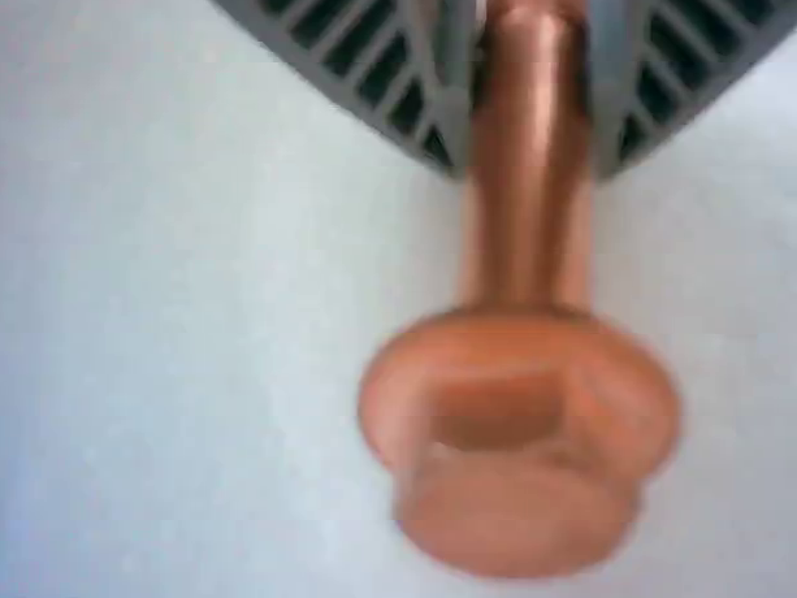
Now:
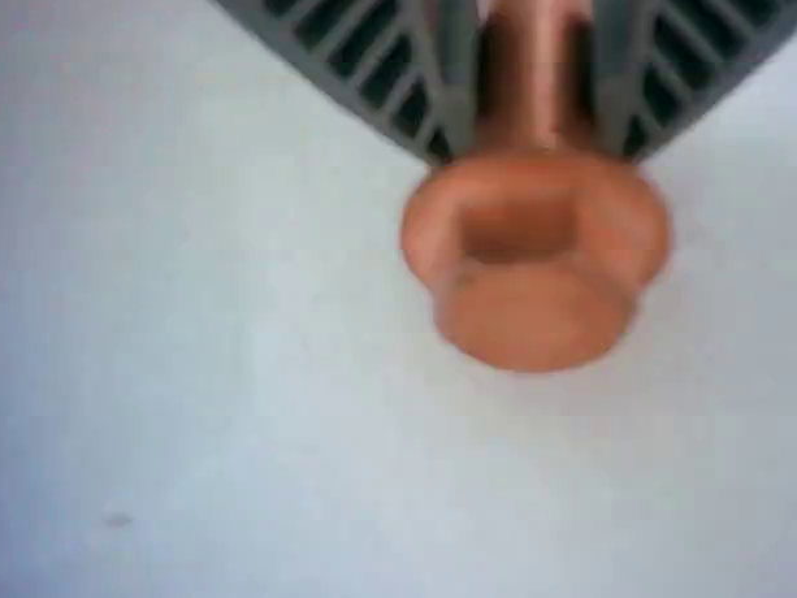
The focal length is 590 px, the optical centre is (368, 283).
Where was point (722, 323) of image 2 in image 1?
out of view
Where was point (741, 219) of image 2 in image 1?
out of view
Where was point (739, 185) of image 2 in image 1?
out of view
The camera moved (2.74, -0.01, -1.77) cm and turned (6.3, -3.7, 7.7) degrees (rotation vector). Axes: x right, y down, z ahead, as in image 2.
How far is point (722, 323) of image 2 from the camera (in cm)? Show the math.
Same point in image 1: out of view, so can't triangulate
Estimated depth ≈ 12.2 cm
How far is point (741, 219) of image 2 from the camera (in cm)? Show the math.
Same point in image 1: out of view, so can't triangulate
Estimated depth ≈ 10.8 cm
